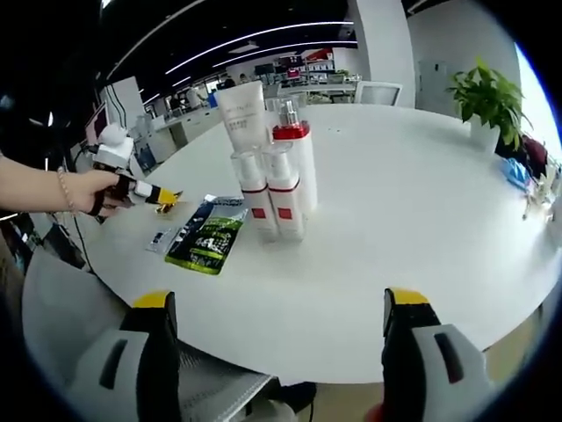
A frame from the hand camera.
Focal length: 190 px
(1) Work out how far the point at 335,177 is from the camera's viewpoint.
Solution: Around 32.4 centimetres
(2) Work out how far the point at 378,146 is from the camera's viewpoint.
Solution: Around 40.0 centimetres
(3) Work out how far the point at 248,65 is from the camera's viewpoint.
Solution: Around 417.1 centimetres
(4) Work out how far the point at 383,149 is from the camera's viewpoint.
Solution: Around 38.5 centimetres
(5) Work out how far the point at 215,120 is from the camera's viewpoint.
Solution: Around 241.2 centimetres
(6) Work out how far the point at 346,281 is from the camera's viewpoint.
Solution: Around 17.5 centimetres
